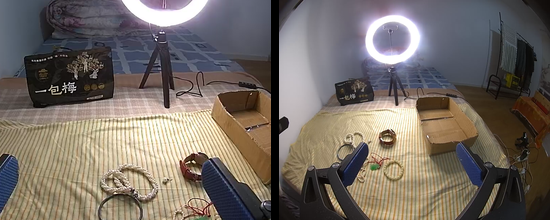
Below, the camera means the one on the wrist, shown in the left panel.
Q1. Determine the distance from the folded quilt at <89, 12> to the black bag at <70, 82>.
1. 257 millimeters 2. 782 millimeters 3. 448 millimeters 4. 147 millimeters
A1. 2. 782 millimeters

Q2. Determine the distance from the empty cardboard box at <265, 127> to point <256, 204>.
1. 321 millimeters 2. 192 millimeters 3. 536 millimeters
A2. 3. 536 millimeters

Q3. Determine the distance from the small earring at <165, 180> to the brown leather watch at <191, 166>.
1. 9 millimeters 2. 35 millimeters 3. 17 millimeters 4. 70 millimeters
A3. 4. 70 millimeters

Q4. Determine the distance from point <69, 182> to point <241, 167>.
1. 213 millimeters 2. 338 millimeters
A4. 2. 338 millimeters

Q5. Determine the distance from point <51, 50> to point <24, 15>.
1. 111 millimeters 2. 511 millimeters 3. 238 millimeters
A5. 3. 238 millimeters

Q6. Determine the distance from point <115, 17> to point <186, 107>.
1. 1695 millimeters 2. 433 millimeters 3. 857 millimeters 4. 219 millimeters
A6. 3. 857 millimeters

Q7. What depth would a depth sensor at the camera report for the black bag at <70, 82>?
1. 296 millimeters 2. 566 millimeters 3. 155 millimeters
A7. 2. 566 millimeters

